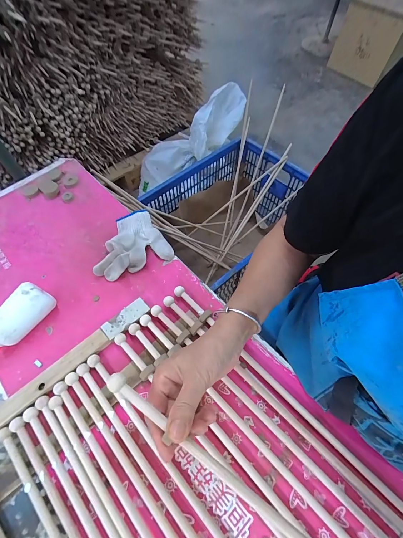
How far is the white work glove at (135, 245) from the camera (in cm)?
48.4
